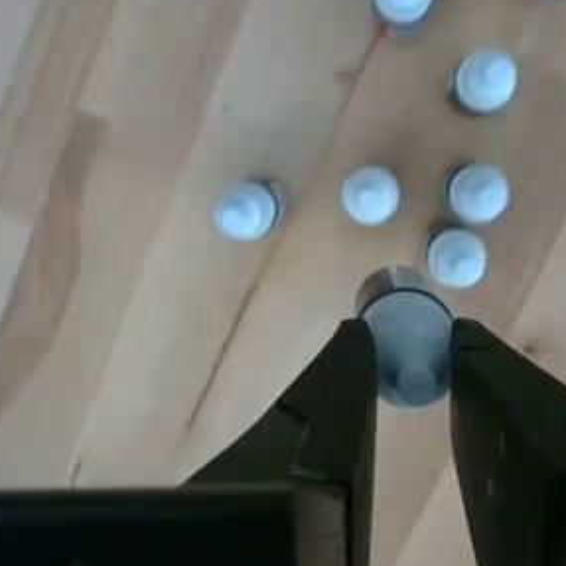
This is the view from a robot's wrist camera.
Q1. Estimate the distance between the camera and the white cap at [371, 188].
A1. Around 19.0 cm.

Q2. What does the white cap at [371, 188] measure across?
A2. Around 1.7 cm.

